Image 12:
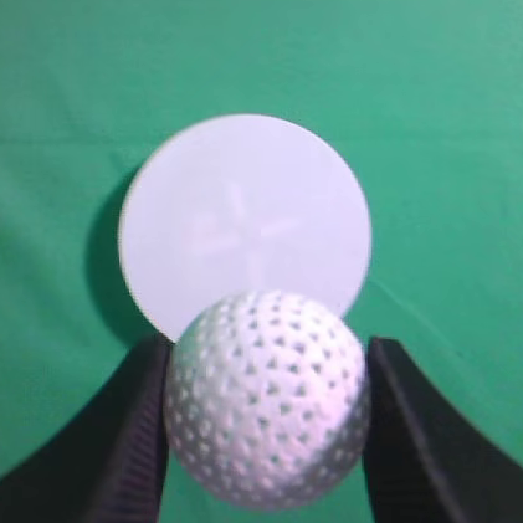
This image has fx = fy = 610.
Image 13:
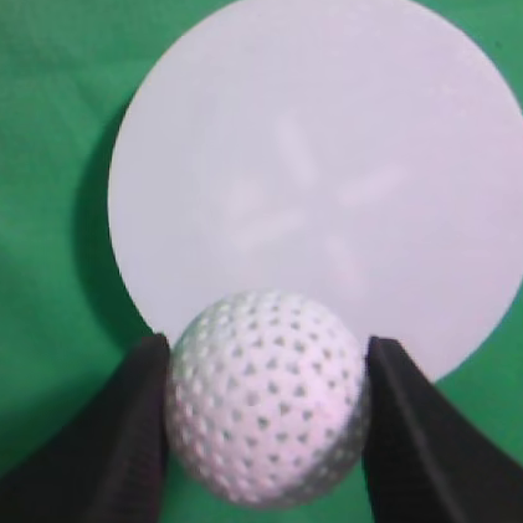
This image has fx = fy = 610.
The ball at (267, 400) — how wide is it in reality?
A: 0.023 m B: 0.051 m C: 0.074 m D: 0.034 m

D

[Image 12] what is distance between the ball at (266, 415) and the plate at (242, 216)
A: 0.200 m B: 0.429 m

A

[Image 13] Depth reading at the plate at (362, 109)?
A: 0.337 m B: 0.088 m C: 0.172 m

C

